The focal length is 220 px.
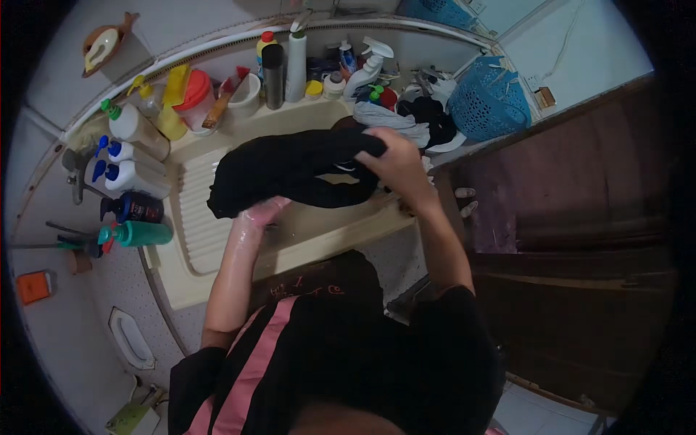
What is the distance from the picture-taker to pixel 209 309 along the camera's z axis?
1.044 ft

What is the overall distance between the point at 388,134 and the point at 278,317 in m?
0.300

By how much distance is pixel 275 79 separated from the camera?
481 mm

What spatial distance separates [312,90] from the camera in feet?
1.984

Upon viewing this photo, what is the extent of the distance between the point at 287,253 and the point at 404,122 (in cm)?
47.6

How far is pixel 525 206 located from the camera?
1.804 m

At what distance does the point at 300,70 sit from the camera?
49.1 centimetres

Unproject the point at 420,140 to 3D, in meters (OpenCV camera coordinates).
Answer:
(0.230, -0.217, 0.620)

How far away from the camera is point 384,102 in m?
0.652

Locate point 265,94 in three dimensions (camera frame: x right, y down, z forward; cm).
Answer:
(-22.1, -33.5, 53.9)

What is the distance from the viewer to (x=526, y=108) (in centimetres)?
63.2

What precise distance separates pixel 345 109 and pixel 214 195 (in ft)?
1.637

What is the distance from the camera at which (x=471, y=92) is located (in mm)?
636

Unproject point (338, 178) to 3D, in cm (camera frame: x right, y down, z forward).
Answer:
(-1.0, -6.0, 38.2)

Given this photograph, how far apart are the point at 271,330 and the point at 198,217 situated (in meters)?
0.448

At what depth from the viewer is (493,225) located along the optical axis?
1.690 metres

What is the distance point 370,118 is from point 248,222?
0.402 meters

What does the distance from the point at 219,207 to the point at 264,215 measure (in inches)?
3.38
